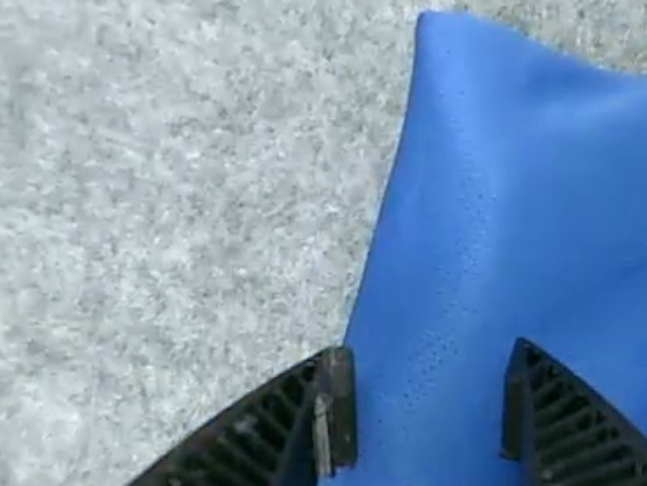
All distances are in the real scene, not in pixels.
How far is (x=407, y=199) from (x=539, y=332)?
3.6 cm

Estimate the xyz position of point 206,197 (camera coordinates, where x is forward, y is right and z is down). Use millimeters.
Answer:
(150, -22, -8)

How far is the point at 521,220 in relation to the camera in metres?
0.15

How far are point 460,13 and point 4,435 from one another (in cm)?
11.4

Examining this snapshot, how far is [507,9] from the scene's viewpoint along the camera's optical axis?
154mm

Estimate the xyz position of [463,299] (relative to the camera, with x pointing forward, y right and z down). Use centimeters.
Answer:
(15.0, 2.7, 1.1)

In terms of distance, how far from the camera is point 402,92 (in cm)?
15.2

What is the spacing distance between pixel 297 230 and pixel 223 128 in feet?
0.08

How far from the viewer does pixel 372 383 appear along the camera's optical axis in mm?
149

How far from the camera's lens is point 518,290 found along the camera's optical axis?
151mm

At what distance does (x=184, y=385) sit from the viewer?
154 mm

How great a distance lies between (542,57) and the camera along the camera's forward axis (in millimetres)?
150

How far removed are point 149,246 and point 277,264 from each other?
2.4 cm

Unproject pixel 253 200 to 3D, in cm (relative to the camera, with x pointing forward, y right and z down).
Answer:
(15.1, -1.3, -0.8)

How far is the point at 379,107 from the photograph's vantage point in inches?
6.01

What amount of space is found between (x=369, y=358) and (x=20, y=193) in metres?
0.07

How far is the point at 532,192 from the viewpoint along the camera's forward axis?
15.1 cm

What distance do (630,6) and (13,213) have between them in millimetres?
125
